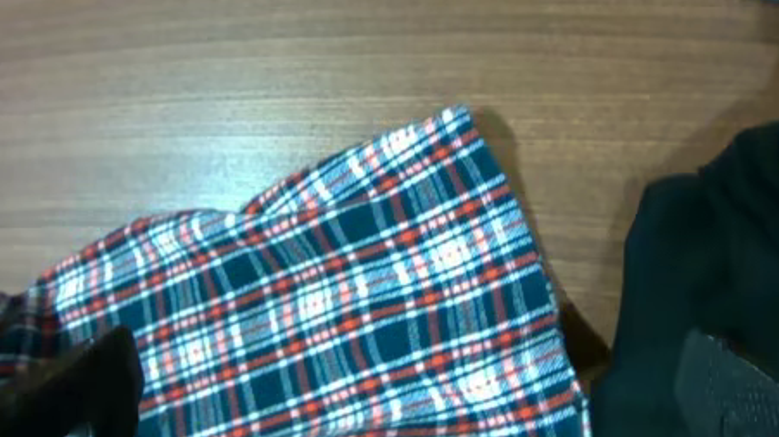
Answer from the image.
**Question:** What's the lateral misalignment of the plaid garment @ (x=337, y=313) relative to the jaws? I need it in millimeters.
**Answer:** left: 51 mm

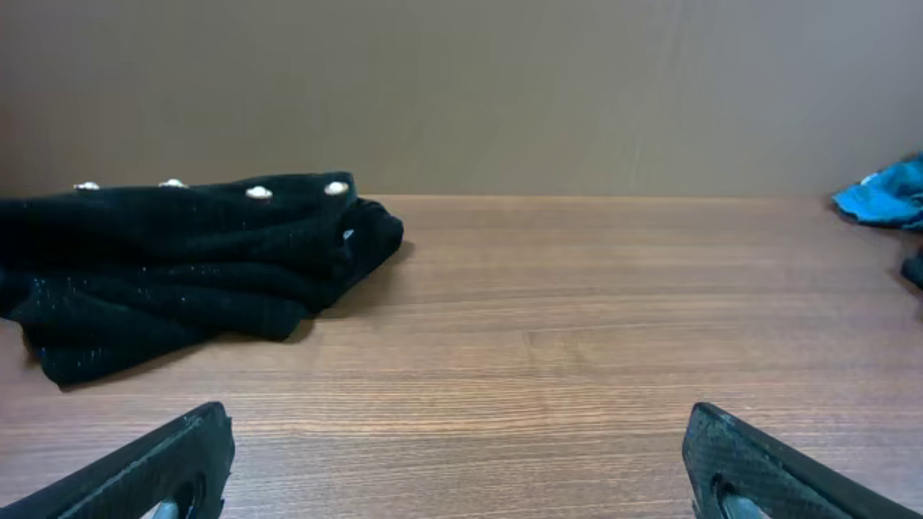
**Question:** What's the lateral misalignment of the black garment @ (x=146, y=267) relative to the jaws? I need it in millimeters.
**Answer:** left: 232 mm

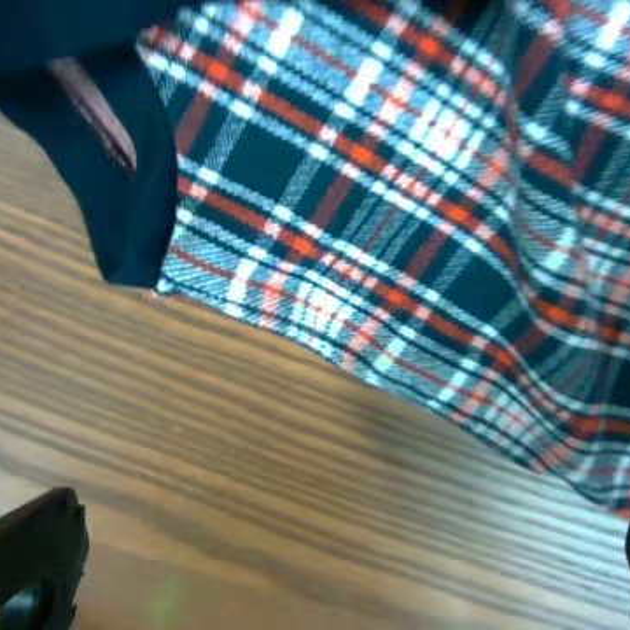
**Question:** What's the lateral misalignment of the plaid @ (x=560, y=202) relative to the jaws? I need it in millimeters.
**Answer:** right: 60 mm

